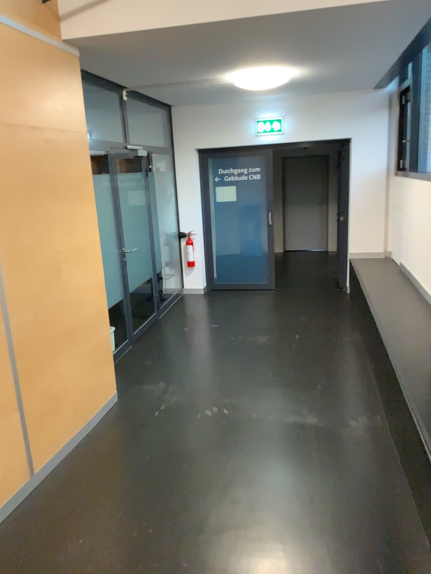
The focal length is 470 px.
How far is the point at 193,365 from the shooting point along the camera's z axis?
14.3ft

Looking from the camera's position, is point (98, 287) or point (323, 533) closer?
point (323, 533)

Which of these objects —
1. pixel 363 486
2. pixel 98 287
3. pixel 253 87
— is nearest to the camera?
pixel 363 486

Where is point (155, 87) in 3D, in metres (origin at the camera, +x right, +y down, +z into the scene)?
(-0.60, -1.95, 4.77)

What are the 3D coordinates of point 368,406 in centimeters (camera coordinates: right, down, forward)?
(112, 91, 346)

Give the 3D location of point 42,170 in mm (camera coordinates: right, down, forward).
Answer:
(-988, -635, 2725)

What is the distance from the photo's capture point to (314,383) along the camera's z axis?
12.7ft

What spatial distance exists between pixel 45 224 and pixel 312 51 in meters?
2.35

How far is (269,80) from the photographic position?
4.47 meters

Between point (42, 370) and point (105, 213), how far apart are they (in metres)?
2.12

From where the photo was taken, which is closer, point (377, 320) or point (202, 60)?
point (202, 60)

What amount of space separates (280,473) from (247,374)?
145cm

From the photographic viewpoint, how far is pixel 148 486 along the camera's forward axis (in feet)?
8.57

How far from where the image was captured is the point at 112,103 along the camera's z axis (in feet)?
15.1

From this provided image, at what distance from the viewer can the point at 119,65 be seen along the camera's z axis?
372 centimetres

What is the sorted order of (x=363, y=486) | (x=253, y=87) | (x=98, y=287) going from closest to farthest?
(x=363, y=486), (x=98, y=287), (x=253, y=87)

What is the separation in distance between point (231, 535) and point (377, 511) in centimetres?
74

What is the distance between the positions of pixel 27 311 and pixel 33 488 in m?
0.97

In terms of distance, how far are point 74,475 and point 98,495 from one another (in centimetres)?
28

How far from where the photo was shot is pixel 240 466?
278 cm

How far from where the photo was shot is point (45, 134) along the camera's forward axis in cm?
274

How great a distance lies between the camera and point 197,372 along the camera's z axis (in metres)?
4.21

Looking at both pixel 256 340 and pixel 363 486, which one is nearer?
pixel 363 486
